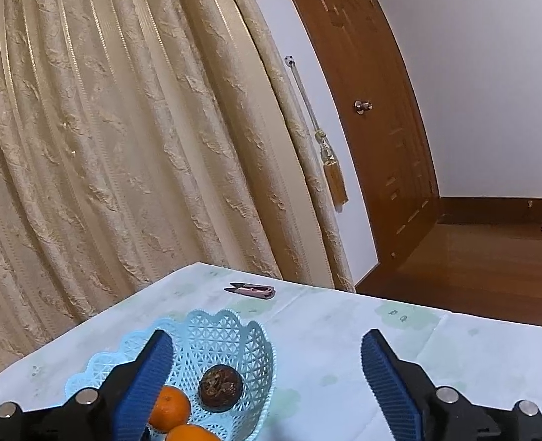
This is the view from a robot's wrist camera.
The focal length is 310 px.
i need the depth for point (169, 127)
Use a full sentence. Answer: Point (169, 127) has a depth from the camera of 75.2 cm.
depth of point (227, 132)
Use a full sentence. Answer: Looking through the camera, point (227, 132) is about 86.4 cm away.
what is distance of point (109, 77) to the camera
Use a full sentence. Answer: From the lens, point (109, 77) is about 70.9 cm away.
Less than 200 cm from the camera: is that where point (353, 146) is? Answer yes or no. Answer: yes
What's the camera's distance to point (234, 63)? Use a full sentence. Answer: Point (234, 63) appears at a camera distance of 85.2 cm.
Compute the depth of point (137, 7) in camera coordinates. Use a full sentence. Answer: The distance between the lens and point (137, 7) is 67.7 cm.
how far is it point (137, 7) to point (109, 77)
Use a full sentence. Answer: Going straight from point (137, 7) to point (109, 77) covers 24.0 cm.
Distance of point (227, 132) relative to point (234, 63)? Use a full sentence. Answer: The direct distance between point (234, 63) and point (227, 132) works out to 22.9 cm.
